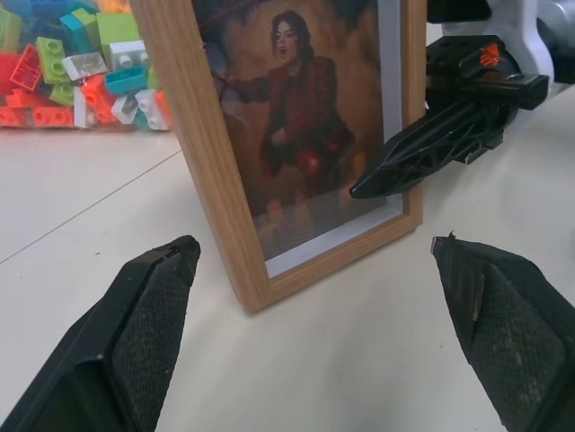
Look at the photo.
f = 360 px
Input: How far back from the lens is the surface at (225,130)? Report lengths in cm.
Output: Approximately 13.1 cm.
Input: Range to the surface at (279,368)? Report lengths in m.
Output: Maybe 0.158 m.
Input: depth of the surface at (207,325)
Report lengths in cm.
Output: Roughly 17.6 cm.
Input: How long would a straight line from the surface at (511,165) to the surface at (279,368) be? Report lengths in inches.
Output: The distance is about 7.8 in.
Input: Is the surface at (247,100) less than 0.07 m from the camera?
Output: no
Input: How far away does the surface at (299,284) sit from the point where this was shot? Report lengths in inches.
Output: Looks like 7.1 in.
